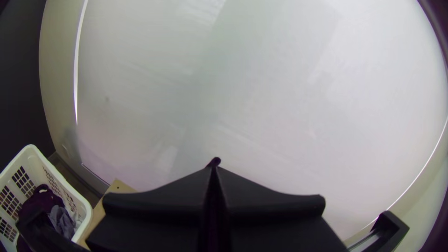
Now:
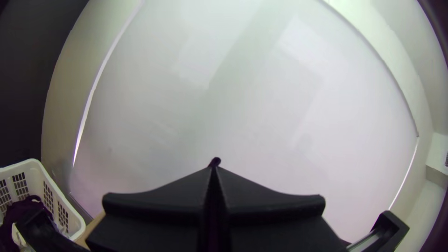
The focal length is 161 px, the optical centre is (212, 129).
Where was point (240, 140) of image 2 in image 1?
[288, 56]
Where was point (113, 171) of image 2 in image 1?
[117, 126]
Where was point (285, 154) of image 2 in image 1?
[346, 81]
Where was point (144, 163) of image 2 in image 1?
[152, 106]
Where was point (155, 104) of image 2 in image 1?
[155, 22]
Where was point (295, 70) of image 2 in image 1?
out of view
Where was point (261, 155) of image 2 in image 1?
[317, 80]
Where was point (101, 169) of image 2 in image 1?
[104, 127]
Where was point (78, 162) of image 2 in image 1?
[80, 126]
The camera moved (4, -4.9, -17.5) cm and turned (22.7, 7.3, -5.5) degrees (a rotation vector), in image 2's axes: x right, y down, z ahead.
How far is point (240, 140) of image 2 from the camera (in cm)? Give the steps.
In image 1: (288, 56)
Lens distortion: too large to triangulate
Depth by eye ≈ 51.8 cm
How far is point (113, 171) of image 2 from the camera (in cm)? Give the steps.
In image 1: (117, 126)
Lens distortion: too large to triangulate
Depth by eye ≈ 59.4 cm
